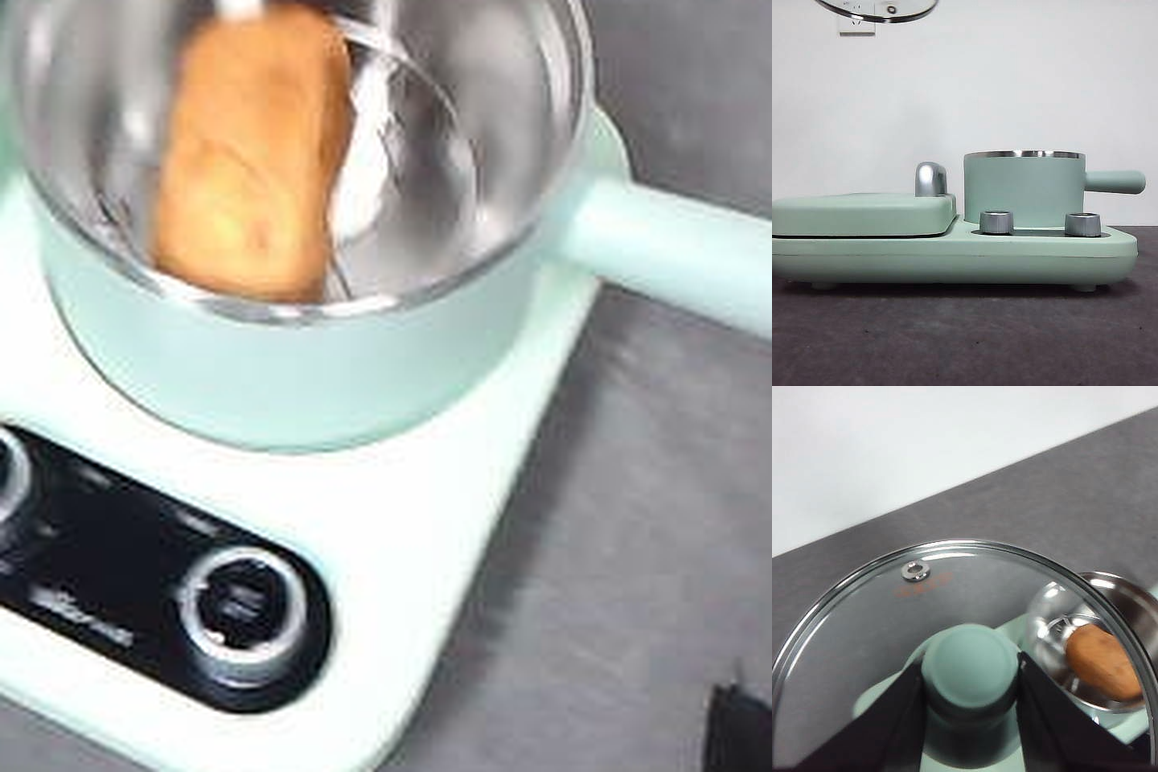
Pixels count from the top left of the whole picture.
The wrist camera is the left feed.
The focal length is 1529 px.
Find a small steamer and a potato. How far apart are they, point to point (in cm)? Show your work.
Small steamer: at (300, 366), depth ≈ 39.7 cm
Potato: at (253, 155), depth ≈ 39.4 cm
Difference in the image plane ≈ 5.6 cm
Depth difference = 39.7 - 39.4 = 0.3 cm
Total distance = sqrt(difference in the image plane^2 + depth difference^2) = sqrt(5.6^2 + 0.3^2) = 5.6 cm
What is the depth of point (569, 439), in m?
0.51
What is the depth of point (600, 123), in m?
0.51
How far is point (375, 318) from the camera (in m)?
0.38
